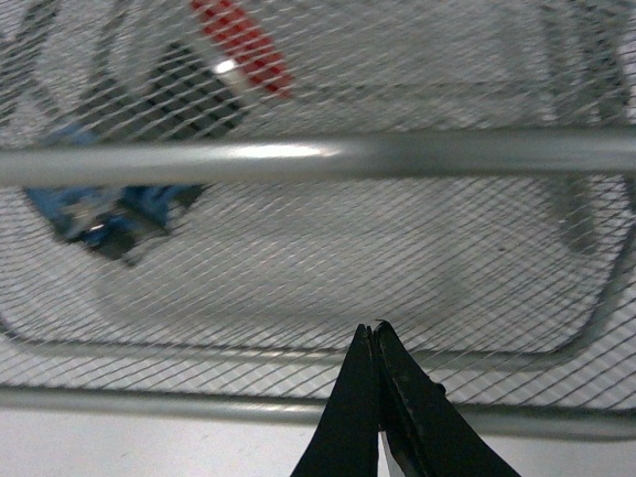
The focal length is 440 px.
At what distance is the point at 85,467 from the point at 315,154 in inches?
7.37

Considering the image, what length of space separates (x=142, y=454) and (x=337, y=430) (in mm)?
156

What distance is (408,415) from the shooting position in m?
0.071

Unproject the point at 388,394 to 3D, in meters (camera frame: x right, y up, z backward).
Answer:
(0.013, -0.029, -0.080)

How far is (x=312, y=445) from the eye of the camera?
0.066 meters

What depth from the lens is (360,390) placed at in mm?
77

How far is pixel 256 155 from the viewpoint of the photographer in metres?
0.085

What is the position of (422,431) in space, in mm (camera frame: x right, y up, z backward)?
(16, -30, -68)

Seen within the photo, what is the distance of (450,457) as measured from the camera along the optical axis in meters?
0.063

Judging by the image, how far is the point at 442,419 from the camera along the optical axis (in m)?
0.070

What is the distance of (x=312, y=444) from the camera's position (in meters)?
0.066

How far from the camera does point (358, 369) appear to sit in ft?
0.270

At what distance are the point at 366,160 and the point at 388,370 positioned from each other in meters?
0.040

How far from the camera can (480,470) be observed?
0.199ft

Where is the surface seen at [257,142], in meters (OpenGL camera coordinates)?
(-0.012, 0.019, -0.087)
